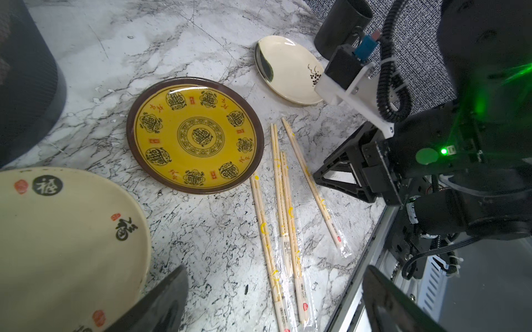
What would the camera-frame (x right, y down, z forward) coordinates of the black mug be, in cm, if you shifted the origin to the gripper's fingertips? 14.4, -31.9, 25.8
